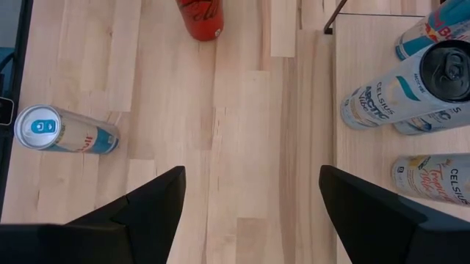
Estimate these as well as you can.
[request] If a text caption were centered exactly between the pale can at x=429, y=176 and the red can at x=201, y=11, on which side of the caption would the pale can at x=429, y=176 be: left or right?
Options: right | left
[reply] right
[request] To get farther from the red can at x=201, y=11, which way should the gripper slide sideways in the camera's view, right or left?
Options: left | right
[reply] right
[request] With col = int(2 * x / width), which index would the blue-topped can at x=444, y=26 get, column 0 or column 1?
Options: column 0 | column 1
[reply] column 1
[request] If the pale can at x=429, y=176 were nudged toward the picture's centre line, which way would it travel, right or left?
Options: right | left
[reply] left
